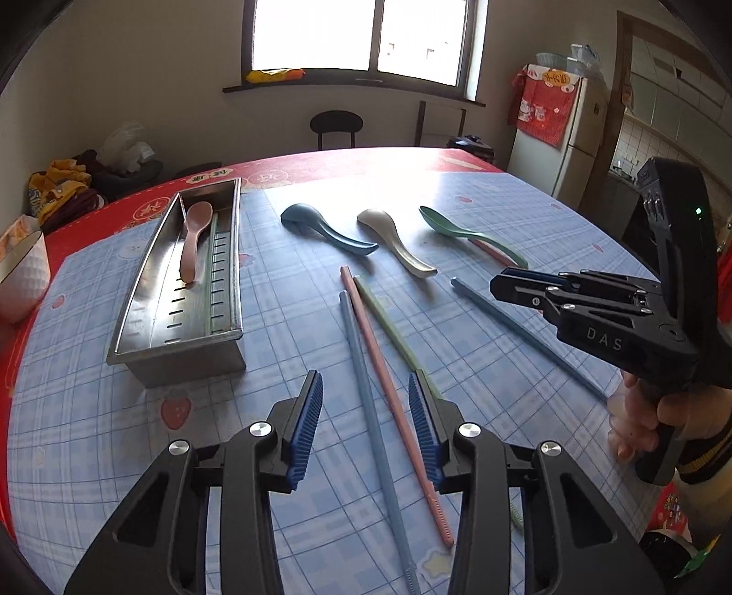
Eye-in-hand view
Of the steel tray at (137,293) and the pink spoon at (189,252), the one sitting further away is the pink spoon.
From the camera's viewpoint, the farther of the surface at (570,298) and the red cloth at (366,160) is the red cloth at (366,160).
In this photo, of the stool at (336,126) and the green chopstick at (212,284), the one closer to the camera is the green chopstick.
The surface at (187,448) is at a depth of 6.3 cm.
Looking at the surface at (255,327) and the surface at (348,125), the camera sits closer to the surface at (255,327).
